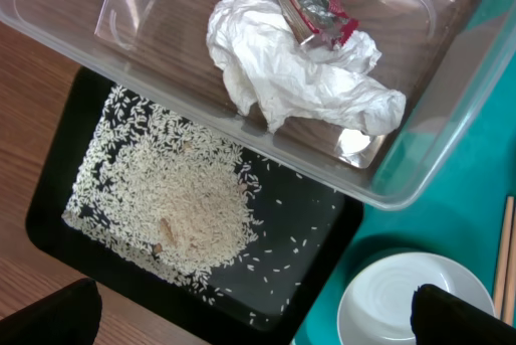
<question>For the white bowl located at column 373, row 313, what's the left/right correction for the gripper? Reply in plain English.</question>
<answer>With respect to the gripper tips, the lateral displacement of the white bowl located at column 373, row 313 is 10.7 centimetres right.</answer>
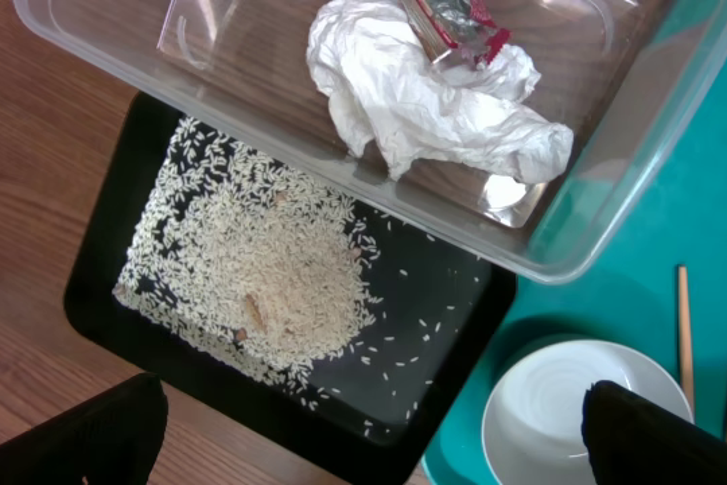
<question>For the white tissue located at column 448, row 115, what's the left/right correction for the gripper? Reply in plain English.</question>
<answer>With respect to the gripper tips, the lateral displacement of the white tissue located at column 448, row 115 is 3.9 centimetres right.</answer>
